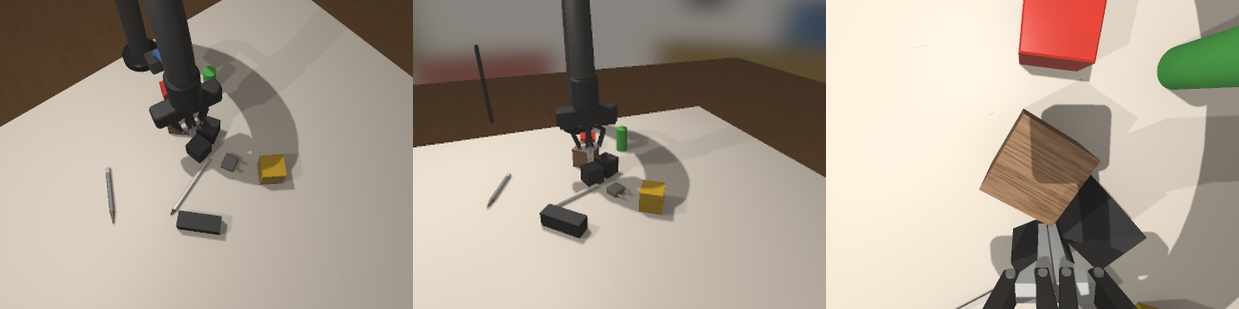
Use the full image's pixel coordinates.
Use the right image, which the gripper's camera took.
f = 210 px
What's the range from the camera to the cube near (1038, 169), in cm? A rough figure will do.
Somewhere near 11 centimetres.

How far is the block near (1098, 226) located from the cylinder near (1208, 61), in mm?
It's about 105 millimetres.

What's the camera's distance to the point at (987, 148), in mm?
I'd say 152 millimetres.

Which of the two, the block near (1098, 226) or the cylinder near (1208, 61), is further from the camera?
The block is further.

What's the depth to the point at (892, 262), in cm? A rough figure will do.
Roughly 18 centimetres.

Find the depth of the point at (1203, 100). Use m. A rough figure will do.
The point at (1203, 100) sits about 0.15 metres away.

